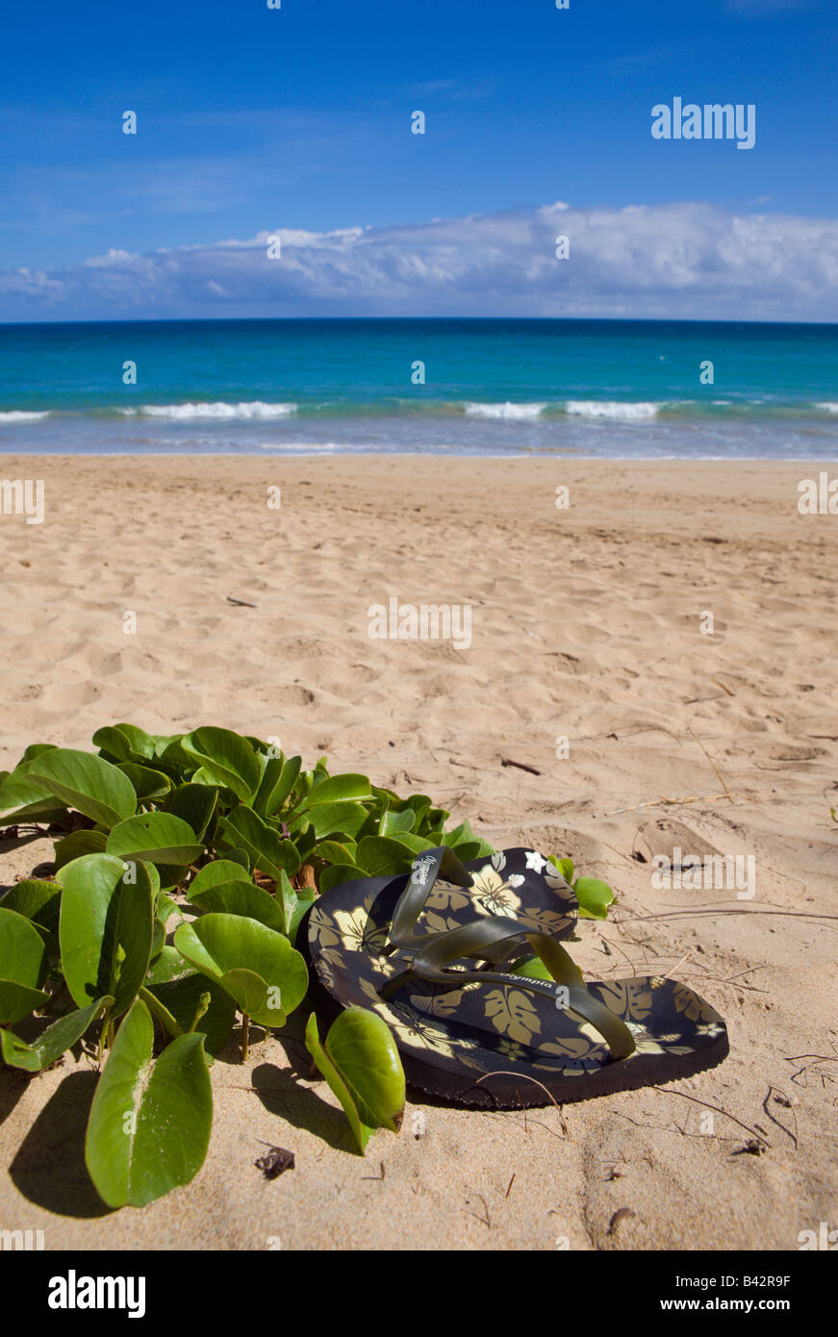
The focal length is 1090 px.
Relative to the camera, the pair of flip flops sits at a depth of 68 centimeters.
From the lens, the green leaf at [148, 1114] is about 52 centimeters away.
Of the point at [342, 910] and the point at [237, 1066], the camera is farther from the point at [342, 910].
The z-distance from the camera to the point at [713, 1128] is 57 centimeters.
The 3D distance between the point at [713, 1128] and the green leaf at [148, 1114] comes to 29 centimeters.
The vector from the point at [237, 1066] to the pair of flip flops at [503, 991] has a length of 17 centimeters.
Looking through the camera, the point at [118, 908] is about 59 centimeters away.
